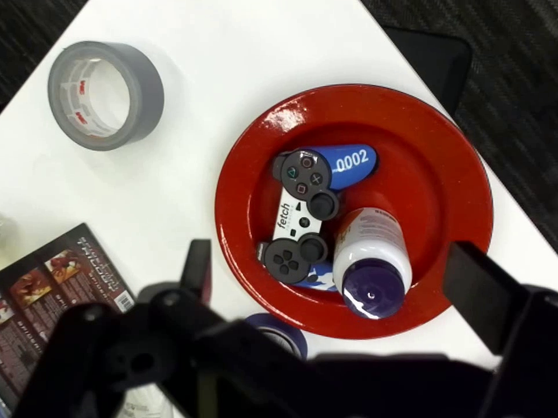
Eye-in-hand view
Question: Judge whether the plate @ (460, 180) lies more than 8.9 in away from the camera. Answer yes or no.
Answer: yes

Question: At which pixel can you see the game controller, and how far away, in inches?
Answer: (300, 215), 16 in

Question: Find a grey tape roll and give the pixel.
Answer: (143, 96)

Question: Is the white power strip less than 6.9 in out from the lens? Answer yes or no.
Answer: I can't find the white power strip in this picture.

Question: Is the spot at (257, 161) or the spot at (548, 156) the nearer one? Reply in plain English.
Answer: The spot at (257, 161) is closer.

